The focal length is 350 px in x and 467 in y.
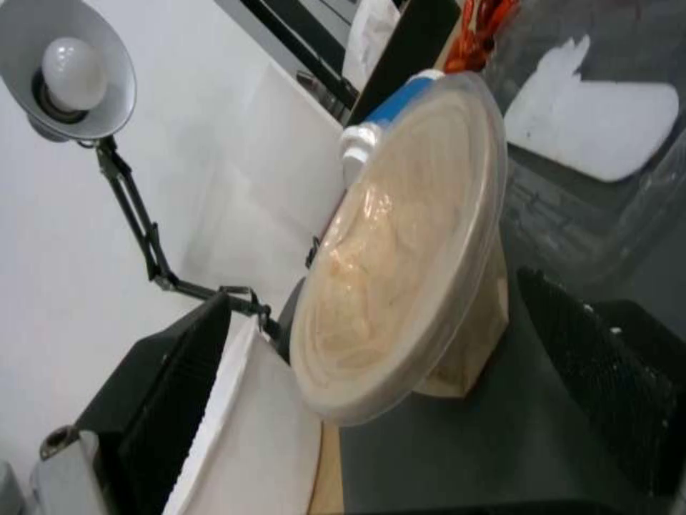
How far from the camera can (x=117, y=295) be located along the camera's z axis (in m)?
0.729

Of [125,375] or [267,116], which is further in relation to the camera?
[267,116]

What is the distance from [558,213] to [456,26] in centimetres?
47.8

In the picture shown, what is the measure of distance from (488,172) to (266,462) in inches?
8.66

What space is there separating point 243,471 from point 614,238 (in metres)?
0.234

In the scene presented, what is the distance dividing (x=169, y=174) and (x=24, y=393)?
0.502m

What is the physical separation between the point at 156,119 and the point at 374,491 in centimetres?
65.9

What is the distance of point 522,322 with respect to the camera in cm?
16.3

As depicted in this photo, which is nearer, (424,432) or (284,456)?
(424,432)

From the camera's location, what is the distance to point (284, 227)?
718mm

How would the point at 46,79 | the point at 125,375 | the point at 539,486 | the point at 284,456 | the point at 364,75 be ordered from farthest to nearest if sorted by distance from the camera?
1. the point at 364,75
2. the point at 46,79
3. the point at 284,456
4. the point at 539,486
5. the point at 125,375

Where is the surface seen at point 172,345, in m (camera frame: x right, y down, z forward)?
(-0.043, 0.016, 0.088)

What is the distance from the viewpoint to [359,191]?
29.4 centimetres

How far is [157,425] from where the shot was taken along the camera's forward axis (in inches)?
3.05

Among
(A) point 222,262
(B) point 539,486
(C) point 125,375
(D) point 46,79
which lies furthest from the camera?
(A) point 222,262

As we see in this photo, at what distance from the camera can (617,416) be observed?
0.079 metres

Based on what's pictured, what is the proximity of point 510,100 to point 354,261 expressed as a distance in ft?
0.478

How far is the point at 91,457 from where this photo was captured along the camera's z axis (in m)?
0.063

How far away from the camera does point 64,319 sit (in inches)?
28.74

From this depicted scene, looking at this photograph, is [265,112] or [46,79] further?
[265,112]

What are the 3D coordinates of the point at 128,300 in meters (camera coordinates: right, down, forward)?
(-0.448, 0.061, 0.733)

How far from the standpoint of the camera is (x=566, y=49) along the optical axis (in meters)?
0.213

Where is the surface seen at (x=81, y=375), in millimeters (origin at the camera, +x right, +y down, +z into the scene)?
(-573, 188, 763)
